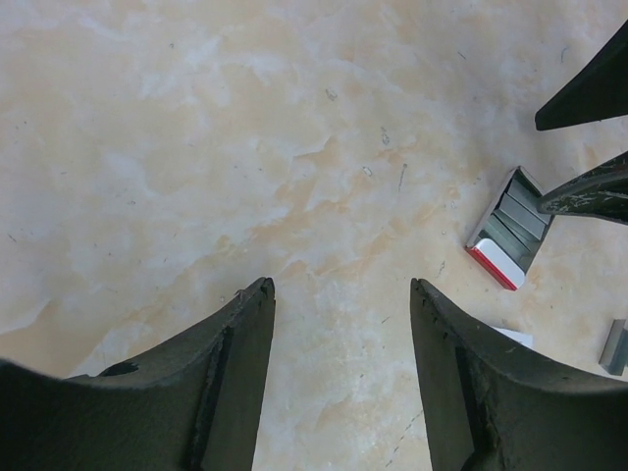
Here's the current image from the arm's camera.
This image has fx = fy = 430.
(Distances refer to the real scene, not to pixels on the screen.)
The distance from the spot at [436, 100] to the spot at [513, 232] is 9.4 cm.
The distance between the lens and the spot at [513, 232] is 24.9 cm.
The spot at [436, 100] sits 25.8 cm from the camera.
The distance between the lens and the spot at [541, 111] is 25.0 cm.
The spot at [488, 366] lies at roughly 7.4 cm from the camera.
